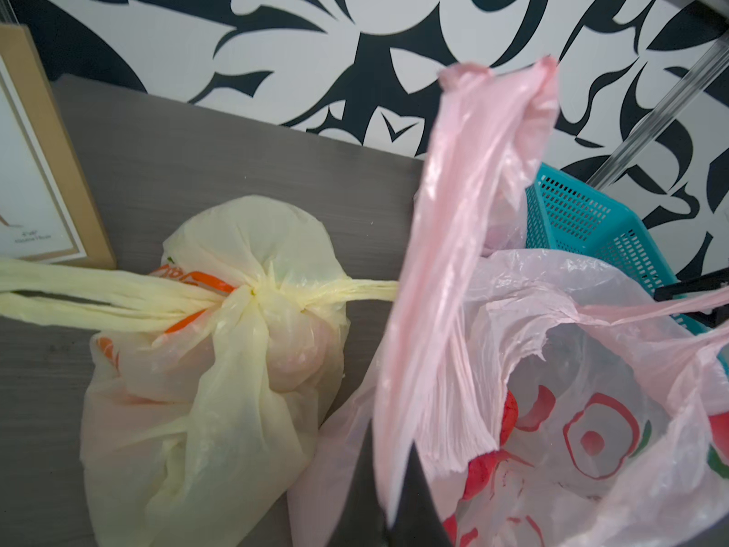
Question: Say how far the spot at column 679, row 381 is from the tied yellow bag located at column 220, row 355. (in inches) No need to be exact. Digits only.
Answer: 10

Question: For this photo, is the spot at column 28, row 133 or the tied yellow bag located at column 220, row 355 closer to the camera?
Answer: tied yellow bag located at column 220, row 355

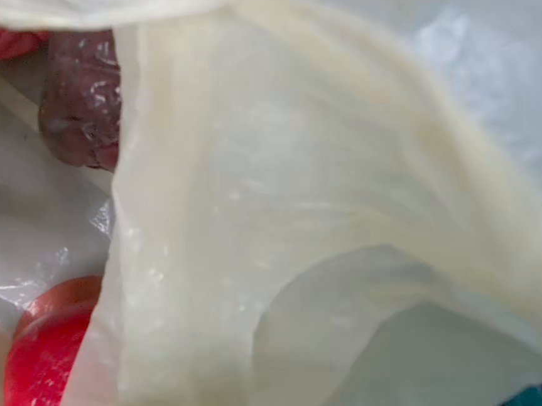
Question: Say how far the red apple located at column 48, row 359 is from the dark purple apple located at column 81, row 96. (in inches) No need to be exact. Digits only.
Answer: 3

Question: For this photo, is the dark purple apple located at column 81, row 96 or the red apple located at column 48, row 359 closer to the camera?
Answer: dark purple apple

